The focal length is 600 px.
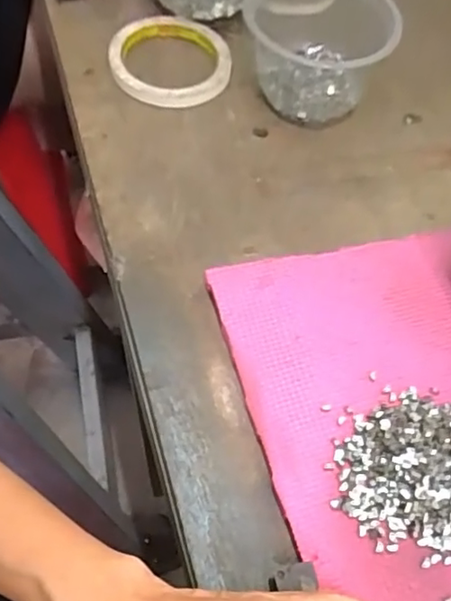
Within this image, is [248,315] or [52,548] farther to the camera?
[248,315]

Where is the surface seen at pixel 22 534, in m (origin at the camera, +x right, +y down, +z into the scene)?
(-0.101, 0.116, 0.281)

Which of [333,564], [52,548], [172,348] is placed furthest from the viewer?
[172,348]

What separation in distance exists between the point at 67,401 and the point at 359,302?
2.688ft

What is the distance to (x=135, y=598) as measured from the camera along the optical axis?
256 mm

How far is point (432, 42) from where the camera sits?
628mm

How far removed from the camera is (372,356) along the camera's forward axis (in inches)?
15.63

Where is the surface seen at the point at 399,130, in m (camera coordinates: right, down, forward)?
(0.143, -0.128, 0.546)

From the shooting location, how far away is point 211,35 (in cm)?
58.3

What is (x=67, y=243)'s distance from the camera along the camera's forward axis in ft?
4.202

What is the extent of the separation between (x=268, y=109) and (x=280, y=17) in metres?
0.122

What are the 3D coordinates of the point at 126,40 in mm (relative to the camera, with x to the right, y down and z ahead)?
(-80, -200, 580)

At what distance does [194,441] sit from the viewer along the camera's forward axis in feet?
1.189

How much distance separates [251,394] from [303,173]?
0.682ft

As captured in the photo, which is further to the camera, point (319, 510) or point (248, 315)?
point (248, 315)

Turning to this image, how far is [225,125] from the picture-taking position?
53.6 cm

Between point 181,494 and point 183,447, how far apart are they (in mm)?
30

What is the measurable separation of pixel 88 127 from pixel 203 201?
4.28 inches

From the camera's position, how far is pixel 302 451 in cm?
35.0

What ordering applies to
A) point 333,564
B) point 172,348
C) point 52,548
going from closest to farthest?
point 52,548, point 333,564, point 172,348

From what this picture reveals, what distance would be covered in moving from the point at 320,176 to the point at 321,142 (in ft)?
0.112

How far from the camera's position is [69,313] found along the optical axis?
39.85 inches

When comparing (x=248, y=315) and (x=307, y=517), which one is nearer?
(x=307, y=517)
